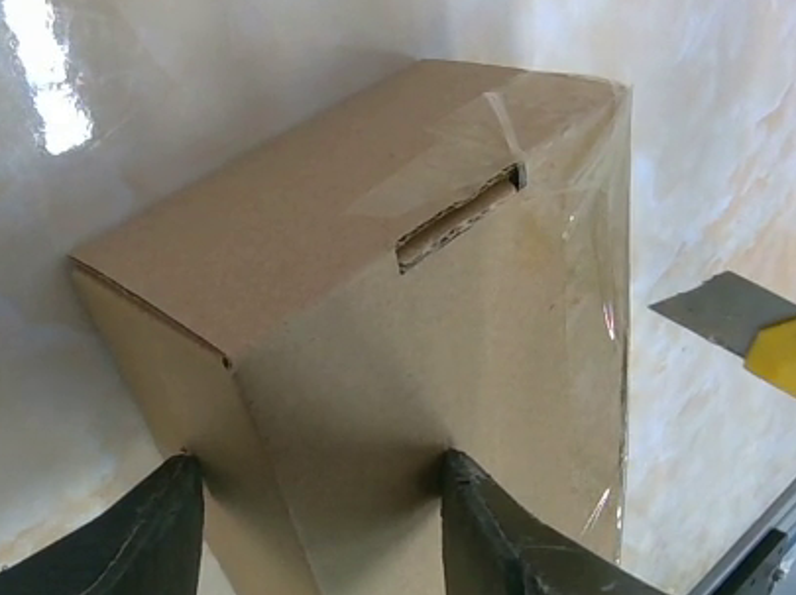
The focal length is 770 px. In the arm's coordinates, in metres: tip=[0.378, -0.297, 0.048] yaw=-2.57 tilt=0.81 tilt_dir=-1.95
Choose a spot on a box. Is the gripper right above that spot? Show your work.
Box: at (390, 291)
Spot straight below the gripper: (319, 474)
Gap right in the picture ≈ -0.004 m
Gap up in the picture ≈ 0.044 m
Picture right, in the arm's axes = (cos(yaw), sin(yaw)) = (cos(-2.57), sin(-2.57)) = (-0.841, -0.541)
Picture up, in the arm's axes = (-sin(yaw), cos(yaw)) = (0.541, -0.841)
Move = gap right · picture right + gap up · picture up = -0.004 · (-0.841, -0.541) + 0.044 · (0.541, -0.841) = (0.027, -0.035) m
Target = tip + move = (0.378, -0.297) + (0.027, -0.035) = (0.405, -0.332) m
Distance to move = √(0.027² + (-0.035)²) = 0.044 m
Lined up (within 0.02 m)? 0.044 ≥ 0.02, so no
